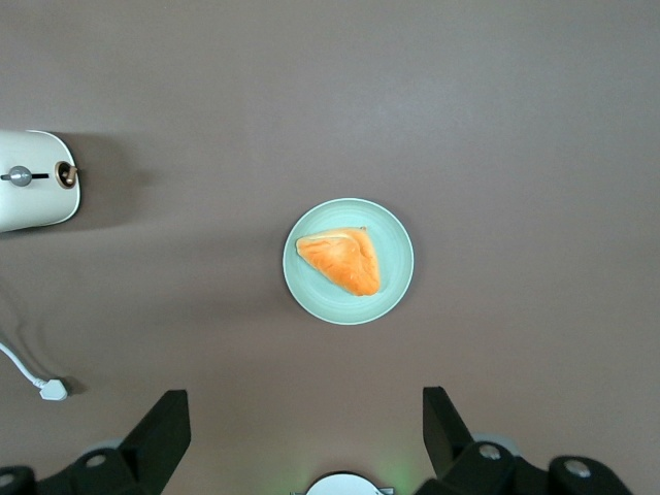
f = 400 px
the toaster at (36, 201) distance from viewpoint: 510 mm
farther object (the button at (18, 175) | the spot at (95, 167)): the spot at (95, 167)
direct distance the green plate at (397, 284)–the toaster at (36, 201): 511 mm
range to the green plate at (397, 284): 621 mm
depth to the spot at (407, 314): 644 mm
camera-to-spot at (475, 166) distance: 598 mm
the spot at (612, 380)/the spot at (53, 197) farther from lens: the spot at (612, 380)
